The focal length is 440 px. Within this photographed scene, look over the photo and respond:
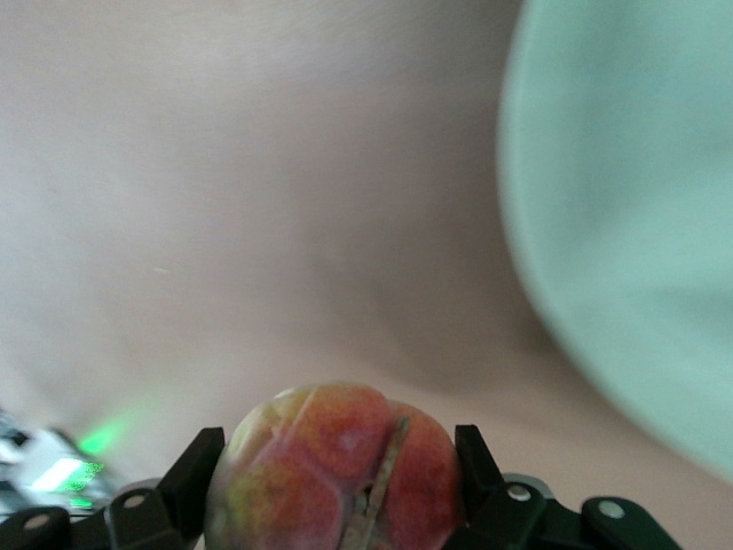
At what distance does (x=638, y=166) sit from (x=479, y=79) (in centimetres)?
5.7

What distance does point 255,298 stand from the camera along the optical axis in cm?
29.0

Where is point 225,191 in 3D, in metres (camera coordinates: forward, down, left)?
(0.250, -0.048, 0.081)

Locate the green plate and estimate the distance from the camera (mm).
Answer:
(641, 229), 136 mm

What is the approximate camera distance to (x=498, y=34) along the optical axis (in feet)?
0.450

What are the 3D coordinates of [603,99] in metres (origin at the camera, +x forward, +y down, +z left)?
(0.122, -0.049, -0.065)

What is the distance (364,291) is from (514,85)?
13.5 cm

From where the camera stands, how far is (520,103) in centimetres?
12.0

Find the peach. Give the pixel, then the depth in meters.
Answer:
(338, 464), 0.115 meters

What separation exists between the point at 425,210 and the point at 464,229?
0.72 inches

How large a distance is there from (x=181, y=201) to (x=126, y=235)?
97 millimetres

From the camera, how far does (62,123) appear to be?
307 millimetres

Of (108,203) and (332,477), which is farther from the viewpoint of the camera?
(108,203)

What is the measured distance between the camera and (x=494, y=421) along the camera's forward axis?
229 millimetres

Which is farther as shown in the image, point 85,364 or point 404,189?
point 85,364

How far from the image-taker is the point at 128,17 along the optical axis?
0.720ft

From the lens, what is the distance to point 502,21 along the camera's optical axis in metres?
0.135

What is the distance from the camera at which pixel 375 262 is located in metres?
0.216

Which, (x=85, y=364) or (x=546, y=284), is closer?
(x=546, y=284)
